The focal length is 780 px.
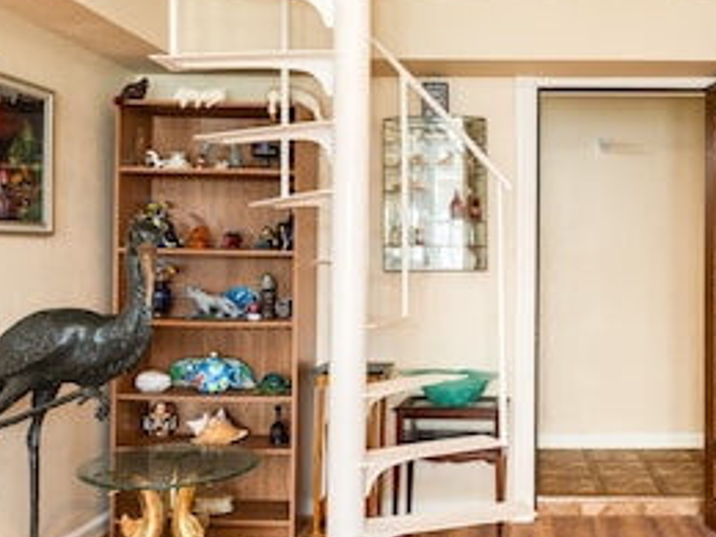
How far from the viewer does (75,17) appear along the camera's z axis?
132 inches

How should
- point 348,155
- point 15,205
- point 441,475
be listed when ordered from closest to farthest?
point 348,155 < point 15,205 < point 441,475

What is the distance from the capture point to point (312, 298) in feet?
13.0

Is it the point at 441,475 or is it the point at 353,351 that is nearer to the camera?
the point at 353,351

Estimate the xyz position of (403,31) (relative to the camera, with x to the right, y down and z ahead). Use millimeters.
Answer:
(232, -1108, 3700)

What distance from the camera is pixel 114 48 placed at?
148 inches

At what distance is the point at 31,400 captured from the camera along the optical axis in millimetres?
3217

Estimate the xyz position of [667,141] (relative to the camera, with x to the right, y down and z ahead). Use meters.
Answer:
(2.14, -0.88, 5.11)

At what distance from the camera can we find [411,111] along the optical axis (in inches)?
155

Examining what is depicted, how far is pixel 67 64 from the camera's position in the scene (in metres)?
3.68

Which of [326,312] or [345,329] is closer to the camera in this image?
[345,329]

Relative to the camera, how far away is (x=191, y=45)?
387cm

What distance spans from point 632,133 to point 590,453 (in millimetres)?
2203

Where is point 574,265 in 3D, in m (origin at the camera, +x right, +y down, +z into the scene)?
(1.51, -0.02, 5.25)

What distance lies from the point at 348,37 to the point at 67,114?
4.98ft

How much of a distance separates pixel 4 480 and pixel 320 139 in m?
1.76

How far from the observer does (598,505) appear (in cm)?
385

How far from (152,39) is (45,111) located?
56 cm

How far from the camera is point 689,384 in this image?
16.5 feet

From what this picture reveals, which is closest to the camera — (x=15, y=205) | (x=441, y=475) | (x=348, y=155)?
(x=348, y=155)

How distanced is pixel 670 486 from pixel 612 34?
2463mm

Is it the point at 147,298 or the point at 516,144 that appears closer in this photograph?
the point at 147,298

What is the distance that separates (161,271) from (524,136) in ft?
6.07
